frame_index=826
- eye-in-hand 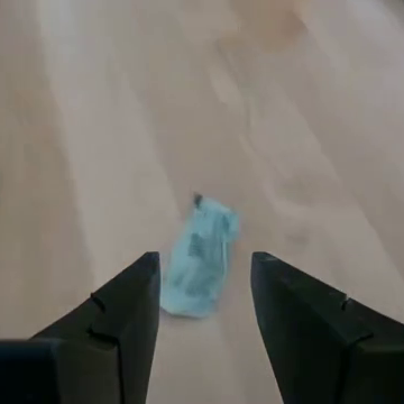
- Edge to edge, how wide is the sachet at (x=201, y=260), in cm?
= 2.7
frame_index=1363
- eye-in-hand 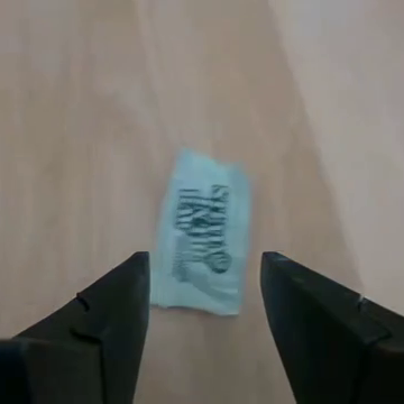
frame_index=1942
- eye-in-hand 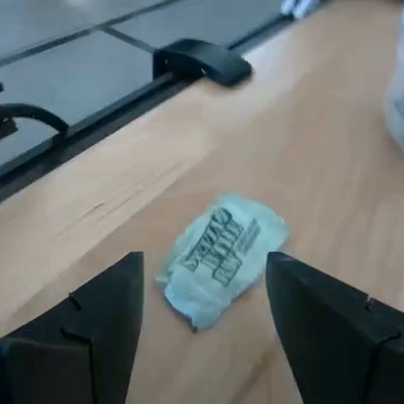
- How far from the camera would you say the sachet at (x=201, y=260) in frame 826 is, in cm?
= 16.6
